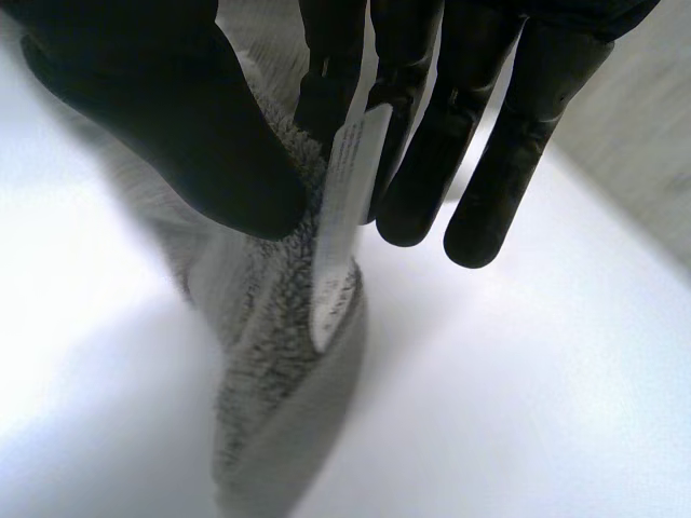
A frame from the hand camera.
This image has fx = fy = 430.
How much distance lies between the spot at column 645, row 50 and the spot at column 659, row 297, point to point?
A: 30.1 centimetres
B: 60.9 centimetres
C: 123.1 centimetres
A

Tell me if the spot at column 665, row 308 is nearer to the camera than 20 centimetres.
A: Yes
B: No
B

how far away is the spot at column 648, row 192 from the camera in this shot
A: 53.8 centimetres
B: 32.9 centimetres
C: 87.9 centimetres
A

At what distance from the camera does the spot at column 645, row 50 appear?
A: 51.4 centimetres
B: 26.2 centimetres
A

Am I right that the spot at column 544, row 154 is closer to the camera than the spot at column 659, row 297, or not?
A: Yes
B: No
B

